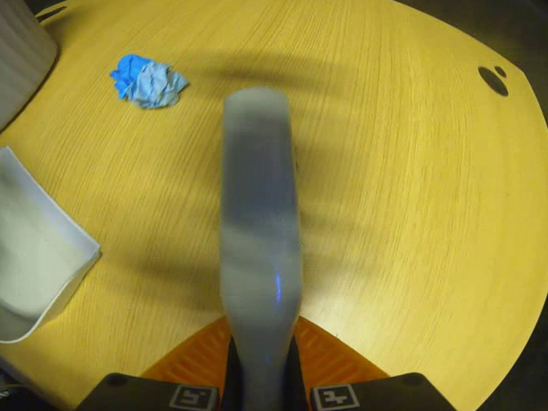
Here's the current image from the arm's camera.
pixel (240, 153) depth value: 11.1 cm.
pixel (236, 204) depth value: 10.5 cm.
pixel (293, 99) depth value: 18.9 cm.
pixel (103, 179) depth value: 17.5 cm.
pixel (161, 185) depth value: 17.7 cm.
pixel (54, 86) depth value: 17.7 cm.
